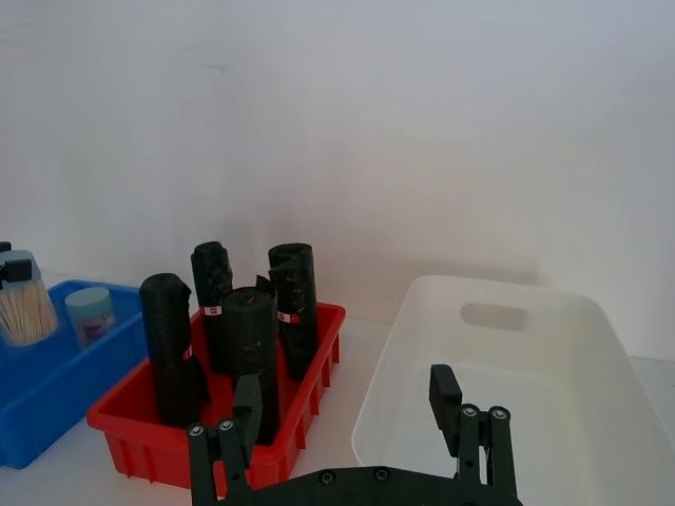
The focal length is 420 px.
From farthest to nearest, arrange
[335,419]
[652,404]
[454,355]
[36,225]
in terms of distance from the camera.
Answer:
[36,225], [454,355], [335,419], [652,404]

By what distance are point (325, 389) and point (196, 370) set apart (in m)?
0.15

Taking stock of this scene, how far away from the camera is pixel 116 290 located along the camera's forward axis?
568mm

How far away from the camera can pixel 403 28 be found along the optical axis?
47.1 cm

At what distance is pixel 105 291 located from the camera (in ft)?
1.75

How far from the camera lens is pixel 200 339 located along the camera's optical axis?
0.50m

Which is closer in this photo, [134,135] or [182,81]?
[182,81]

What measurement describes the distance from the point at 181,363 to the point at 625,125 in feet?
1.72

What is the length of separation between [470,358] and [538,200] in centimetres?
20.9

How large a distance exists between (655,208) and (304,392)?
0.44 meters

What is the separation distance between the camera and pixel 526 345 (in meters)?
0.48

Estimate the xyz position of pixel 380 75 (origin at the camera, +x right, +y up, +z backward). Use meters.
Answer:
(0.053, 0.214, -0.497)

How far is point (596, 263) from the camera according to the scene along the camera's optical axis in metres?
0.51

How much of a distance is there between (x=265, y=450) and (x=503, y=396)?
283 millimetres

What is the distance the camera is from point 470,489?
107 mm

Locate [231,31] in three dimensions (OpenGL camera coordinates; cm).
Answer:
(-13.3, 28.4, -52.6)

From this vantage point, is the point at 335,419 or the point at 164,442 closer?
the point at 164,442

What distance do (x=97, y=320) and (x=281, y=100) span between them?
365 mm

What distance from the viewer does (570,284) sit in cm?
52.5

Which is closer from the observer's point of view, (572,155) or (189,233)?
(572,155)

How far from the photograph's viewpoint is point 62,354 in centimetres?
54.7

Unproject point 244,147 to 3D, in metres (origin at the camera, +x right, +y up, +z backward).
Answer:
(-0.129, 0.149, -0.580)

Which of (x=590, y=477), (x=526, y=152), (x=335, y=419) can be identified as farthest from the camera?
(x=526, y=152)
